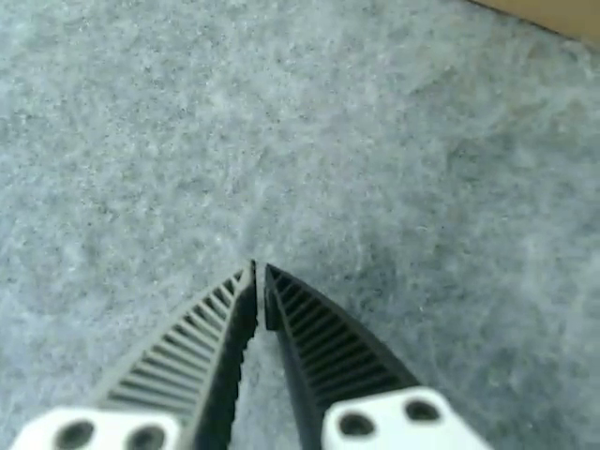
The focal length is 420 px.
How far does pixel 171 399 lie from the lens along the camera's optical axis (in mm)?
81

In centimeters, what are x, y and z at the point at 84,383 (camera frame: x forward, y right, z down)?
(15.0, -7.6, 5.6)

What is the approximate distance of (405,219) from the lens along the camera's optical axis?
0.503 feet

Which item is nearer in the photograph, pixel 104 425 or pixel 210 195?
pixel 104 425

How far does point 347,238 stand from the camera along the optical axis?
0.503ft

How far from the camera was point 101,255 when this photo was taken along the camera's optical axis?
0.159 meters

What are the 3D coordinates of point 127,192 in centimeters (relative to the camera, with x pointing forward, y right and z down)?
(16.4, -6.7, -1.3)

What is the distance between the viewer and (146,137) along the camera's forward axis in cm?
16.8

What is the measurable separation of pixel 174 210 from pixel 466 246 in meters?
0.108

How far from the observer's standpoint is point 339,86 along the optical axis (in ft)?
0.546

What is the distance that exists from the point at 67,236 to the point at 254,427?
0.099 m

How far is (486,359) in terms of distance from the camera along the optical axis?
0.465 feet

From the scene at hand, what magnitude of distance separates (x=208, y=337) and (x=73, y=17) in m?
0.164

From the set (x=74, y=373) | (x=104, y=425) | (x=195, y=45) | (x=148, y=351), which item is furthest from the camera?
(x=195, y=45)

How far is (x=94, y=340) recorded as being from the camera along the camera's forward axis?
6.02 inches

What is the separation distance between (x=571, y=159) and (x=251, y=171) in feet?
0.383

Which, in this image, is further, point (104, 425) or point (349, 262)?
point (349, 262)

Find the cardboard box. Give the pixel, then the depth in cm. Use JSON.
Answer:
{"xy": [553, 14], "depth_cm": 15.4}
